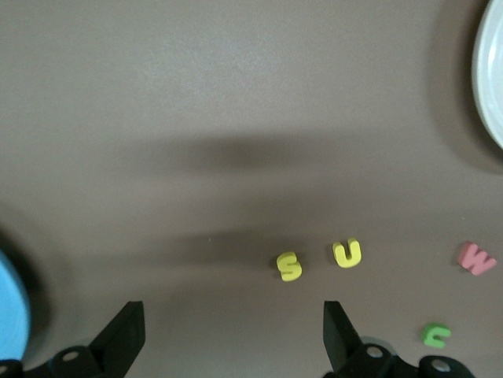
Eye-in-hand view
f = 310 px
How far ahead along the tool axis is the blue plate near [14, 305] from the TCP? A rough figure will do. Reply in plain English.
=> That'd be 93 mm.
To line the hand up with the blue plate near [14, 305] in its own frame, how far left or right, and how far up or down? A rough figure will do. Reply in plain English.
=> Move the gripper 196 mm left and 43 mm down.
